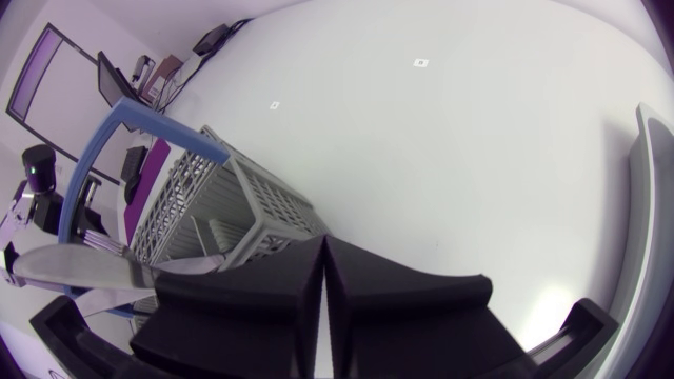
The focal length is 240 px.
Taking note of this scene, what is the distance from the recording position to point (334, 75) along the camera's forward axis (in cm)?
33.2

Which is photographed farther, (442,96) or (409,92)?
(409,92)

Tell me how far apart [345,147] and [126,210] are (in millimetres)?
890

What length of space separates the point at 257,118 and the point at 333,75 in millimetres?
148

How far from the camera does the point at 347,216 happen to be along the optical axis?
0.758ft

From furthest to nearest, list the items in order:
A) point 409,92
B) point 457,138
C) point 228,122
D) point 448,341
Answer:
1. point 228,122
2. point 409,92
3. point 457,138
4. point 448,341

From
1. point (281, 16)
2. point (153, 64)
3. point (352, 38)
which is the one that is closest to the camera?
point (352, 38)

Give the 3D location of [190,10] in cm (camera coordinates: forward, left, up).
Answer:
(82.4, 68.2, 83.4)

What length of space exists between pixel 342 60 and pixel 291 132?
0.458 feet

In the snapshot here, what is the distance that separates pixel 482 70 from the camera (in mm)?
213

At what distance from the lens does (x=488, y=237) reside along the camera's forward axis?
157mm

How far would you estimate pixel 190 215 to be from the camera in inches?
7.56

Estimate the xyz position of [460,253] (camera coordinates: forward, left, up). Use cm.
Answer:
(16.5, -10.8, -6.1)

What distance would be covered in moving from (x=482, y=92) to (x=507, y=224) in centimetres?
14.1

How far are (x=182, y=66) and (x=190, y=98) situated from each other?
71.3cm

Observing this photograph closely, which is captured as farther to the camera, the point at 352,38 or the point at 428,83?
the point at 352,38

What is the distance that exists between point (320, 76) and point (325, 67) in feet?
0.06

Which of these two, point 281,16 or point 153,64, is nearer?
point 281,16

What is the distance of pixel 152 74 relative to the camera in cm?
166.8

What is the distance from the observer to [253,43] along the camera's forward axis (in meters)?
0.59

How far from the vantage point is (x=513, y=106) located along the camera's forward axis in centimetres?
18.1

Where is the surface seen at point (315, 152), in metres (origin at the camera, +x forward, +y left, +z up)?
(0.286, 0.014, 0.031)

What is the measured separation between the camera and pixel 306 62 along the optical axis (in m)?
0.39
